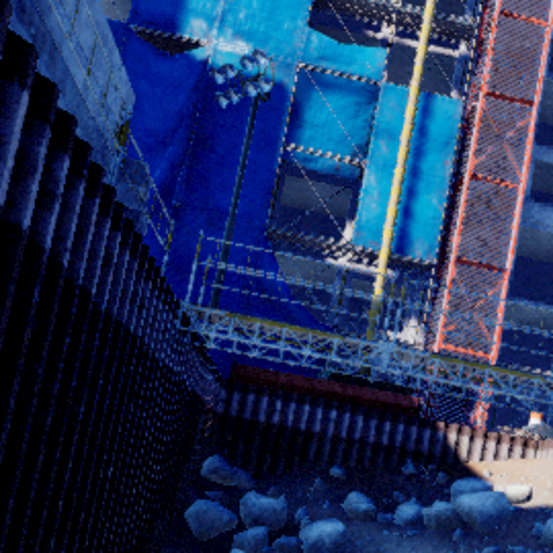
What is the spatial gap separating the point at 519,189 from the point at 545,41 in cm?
723

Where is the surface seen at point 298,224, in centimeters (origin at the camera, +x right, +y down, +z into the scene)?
(131, -247, 3782)

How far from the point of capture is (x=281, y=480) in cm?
2205

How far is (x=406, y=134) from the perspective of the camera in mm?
32249

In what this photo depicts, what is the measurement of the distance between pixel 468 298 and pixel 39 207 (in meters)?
25.8

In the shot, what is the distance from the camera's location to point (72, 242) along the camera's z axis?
7096 mm

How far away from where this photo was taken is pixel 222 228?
3145cm

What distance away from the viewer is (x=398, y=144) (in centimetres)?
3270

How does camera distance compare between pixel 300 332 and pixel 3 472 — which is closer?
pixel 3 472

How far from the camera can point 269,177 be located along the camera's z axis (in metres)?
32.2

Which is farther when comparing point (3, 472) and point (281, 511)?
point (281, 511)

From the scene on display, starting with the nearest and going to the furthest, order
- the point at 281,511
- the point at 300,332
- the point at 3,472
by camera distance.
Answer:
the point at 3,472
the point at 300,332
the point at 281,511

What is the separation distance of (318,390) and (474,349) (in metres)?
9.18

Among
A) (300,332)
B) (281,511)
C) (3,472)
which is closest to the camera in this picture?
(3,472)

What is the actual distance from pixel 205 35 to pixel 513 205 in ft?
53.4

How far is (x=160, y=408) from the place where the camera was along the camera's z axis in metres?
12.6

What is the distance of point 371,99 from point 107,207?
91.1 ft

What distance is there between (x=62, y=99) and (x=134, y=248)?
81.4 inches

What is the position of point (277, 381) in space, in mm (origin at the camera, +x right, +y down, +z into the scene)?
(65, 3934, 23440)

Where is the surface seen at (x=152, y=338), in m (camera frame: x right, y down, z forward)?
(-2.01, 1.12, 10.97)

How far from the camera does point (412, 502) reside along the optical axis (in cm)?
1991

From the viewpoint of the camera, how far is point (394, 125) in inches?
1297
